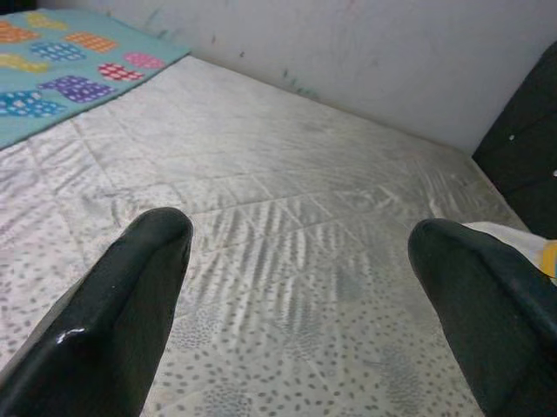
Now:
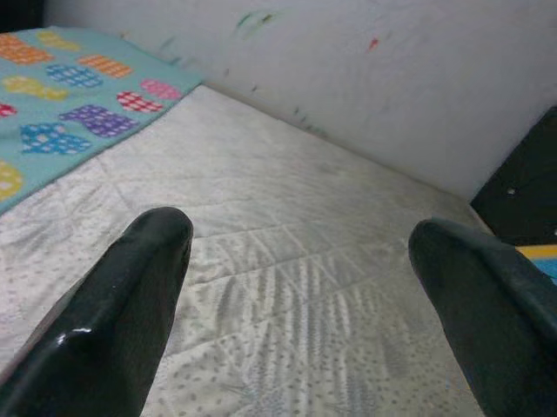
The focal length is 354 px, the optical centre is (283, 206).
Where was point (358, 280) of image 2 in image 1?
[323, 220]
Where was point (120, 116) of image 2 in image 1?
[99, 85]
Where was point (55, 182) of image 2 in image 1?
[27, 140]
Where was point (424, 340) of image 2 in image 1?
[387, 274]
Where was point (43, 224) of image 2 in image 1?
[12, 173]
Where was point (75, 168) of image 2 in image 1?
[48, 129]
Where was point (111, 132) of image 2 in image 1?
[88, 98]
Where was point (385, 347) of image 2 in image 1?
[342, 278]
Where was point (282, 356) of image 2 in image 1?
[228, 280]
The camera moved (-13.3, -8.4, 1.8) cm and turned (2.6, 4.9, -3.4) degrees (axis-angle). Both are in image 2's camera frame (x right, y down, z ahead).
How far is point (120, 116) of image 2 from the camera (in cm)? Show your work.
Same point in image 1: (99, 85)
Lens distortion: small
Corrected for the turn = (99, 85) rotated by (-2.6, -4.9, 3.4) degrees = (69, 85)
Disparity in x = 69 - 120 = -51 px
Pixels from centre = 69 - 283 = -214 px
Depth = (focal length · move right - pixels from centre · move ahead) / disparity = (354 · (-13.3) - (-214) · 1.8) / (-51) = (-4708.2 - (-385.2)) / (-51) = -4323 / (-51) = 84.8 cm
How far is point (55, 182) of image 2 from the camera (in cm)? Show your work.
Same point in image 1: (27, 140)
Lens distortion: small
Corrected for the turn = (27, 140) rotated by (-2.6, -4.9, 3.4) degrees = (-15, 136)
Disparity in x = -15 - 55 = -70 px
Pixels from centre = -15 - 283 = -298 px
Depth = (focal length · move right - pixels from centre · move ahead) / disparity = (354 · (-13.3) - (-298) · 1.8) / (-70) = (-4708.2 - (-536.4)) / (-70) = -4171.8 / (-70) = 59.6 cm
